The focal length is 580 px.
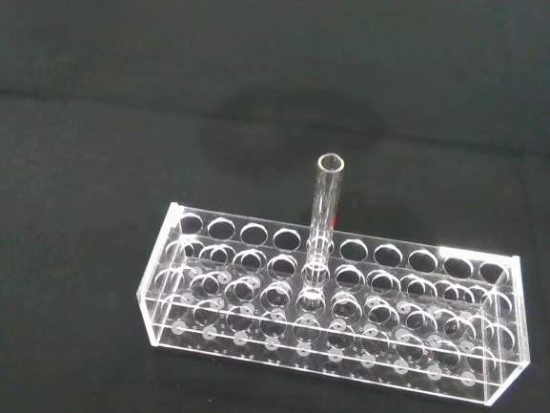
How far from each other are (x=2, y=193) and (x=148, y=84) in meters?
0.19

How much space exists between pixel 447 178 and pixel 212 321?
0.877ft

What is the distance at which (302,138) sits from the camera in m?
0.58

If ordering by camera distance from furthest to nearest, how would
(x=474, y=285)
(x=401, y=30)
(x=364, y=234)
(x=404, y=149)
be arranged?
(x=401, y=30)
(x=404, y=149)
(x=364, y=234)
(x=474, y=285)

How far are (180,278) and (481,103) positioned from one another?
1.260 ft

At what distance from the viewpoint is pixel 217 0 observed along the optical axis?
0.73 meters

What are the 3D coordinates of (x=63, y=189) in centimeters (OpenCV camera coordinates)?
(-19.2, -1.6, 52.9)

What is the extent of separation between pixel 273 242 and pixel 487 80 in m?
0.37

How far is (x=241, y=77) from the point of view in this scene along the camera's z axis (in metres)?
0.64

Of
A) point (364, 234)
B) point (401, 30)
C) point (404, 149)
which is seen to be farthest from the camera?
point (401, 30)

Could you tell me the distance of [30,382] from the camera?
0.42 meters

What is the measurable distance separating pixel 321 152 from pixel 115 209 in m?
0.20

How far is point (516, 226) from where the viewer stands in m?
0.52

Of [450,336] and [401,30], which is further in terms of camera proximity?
[401,30]

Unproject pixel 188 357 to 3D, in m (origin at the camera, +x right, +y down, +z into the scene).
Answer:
(-0.064, 0.112, 0.431)

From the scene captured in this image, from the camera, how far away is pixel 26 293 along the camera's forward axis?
0.46 meters

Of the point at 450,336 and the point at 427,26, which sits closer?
the point at 450,336

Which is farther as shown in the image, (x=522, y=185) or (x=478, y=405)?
(x=522, y=185)

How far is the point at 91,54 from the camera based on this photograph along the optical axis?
2.147 feet

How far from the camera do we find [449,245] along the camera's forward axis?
0.51 meters

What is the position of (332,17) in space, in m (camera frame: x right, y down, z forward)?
(0.070, -0.230, 0.717)

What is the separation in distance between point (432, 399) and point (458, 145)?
268mm

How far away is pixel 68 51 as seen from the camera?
0.66m
